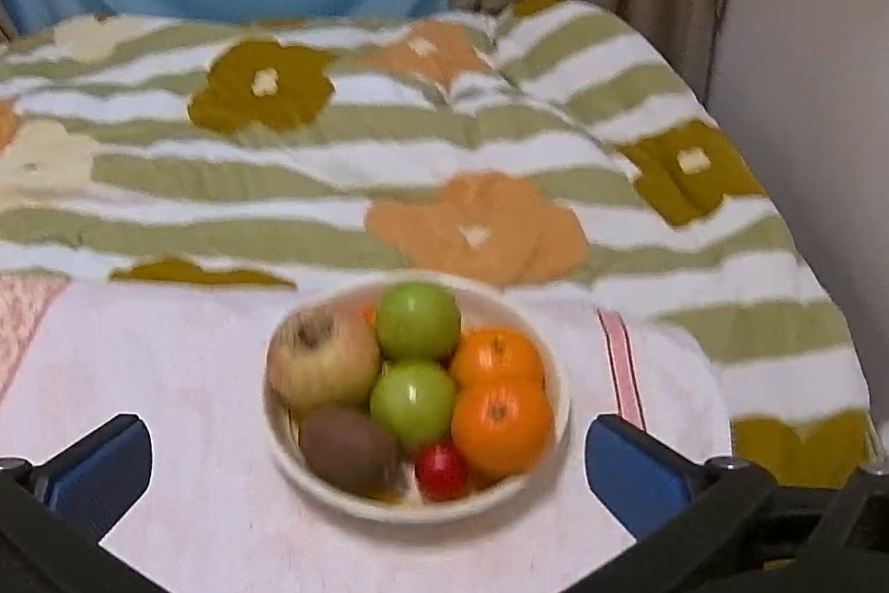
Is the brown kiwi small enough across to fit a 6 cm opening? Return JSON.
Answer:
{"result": true}
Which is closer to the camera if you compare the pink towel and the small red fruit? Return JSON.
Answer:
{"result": "small red fruit"}
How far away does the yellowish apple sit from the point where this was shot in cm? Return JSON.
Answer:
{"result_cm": 41.6}
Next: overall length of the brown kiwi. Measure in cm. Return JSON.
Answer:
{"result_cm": 7.0}
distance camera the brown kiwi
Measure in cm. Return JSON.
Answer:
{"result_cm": 38.4}
